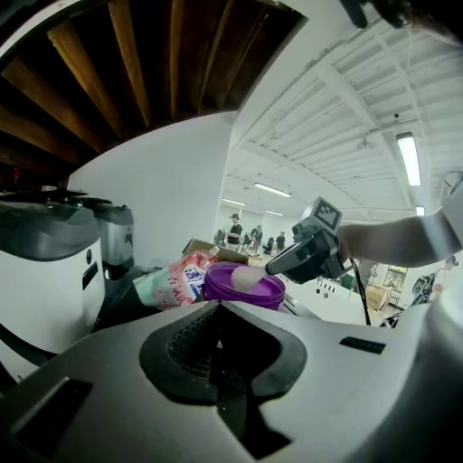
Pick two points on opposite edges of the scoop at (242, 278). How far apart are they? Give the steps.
True size ≈ 5.7 cm
Edge pixels: (231, 278), (261, 278)
Size in the image = 261 - 231 = 30 px
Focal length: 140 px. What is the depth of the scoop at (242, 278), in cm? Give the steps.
Depth = focal length × true size / size in the image = 140 × 5.7 / 30 = 26.6 cm
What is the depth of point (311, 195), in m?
3.56
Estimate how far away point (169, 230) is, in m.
1.42
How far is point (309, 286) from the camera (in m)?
2.50
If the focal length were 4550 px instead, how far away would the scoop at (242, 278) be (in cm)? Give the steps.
Depth = focal length × true size / size in the image = 4550 × 5.7 / 30 = 864.5 cm
